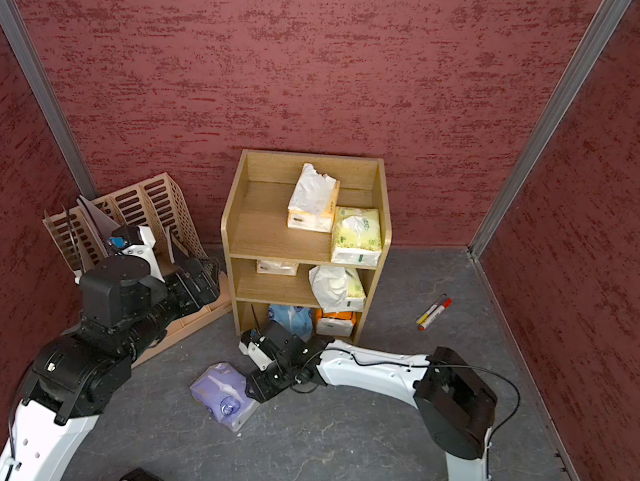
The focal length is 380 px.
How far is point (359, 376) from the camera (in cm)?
57.7
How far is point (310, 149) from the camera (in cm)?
99.6
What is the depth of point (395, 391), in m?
0.54
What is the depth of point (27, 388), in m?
0.39
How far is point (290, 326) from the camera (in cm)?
96.0
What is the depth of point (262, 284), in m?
0.93
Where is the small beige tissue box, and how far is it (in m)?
(279, 267), 0.907 m
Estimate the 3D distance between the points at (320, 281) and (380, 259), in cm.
16.1
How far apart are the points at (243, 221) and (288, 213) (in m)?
0.11
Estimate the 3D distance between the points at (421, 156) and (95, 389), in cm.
96.3
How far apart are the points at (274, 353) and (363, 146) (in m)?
0.61
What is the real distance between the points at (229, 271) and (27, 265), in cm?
46.6
